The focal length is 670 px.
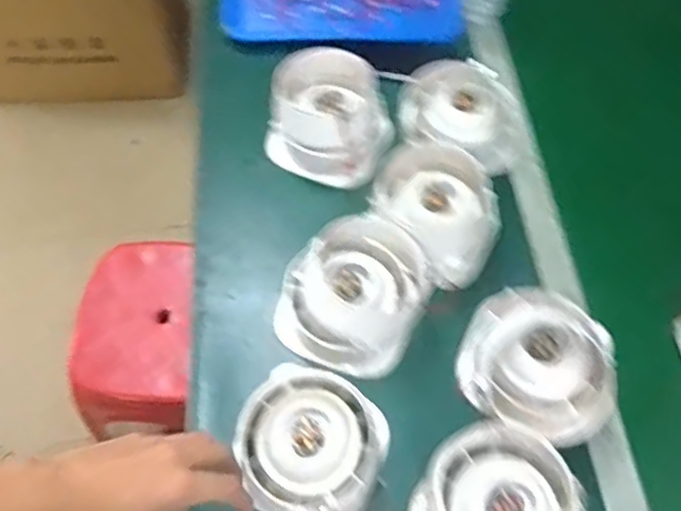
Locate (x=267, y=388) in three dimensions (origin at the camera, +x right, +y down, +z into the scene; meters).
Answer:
(-0.069, 0.125, 0.645)

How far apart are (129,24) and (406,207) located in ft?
3.919

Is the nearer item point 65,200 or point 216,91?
point 216,91

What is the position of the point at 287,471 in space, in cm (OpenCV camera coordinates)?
(-4.8, 19.4, 61.8)

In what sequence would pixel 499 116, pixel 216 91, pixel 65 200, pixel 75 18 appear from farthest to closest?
pixel 65 200
pixel 75 18
pixel 216 91
pixel 499 116

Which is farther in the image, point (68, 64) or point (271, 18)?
point (68, 64)

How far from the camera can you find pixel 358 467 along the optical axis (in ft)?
2.065

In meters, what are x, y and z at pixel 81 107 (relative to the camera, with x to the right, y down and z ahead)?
(-0.707, -0.404, 1.822)

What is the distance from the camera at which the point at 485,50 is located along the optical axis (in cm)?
94.5

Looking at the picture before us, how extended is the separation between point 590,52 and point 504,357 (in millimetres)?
829

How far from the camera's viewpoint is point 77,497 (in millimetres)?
428

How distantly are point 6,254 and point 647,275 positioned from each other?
4.822 feet

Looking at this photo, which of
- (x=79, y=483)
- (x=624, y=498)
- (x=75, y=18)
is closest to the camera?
(x=79, y=483)

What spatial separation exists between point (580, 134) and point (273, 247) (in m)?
0.744

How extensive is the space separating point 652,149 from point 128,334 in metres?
0.932

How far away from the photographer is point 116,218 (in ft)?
5.905

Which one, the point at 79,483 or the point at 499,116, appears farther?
the point at 499,116

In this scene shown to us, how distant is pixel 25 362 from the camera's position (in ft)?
5.421

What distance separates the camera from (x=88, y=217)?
1.786m

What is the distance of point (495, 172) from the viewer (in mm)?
845

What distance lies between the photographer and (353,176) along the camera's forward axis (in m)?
0.818

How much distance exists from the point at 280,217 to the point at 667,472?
815mm

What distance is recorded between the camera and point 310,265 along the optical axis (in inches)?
27.82
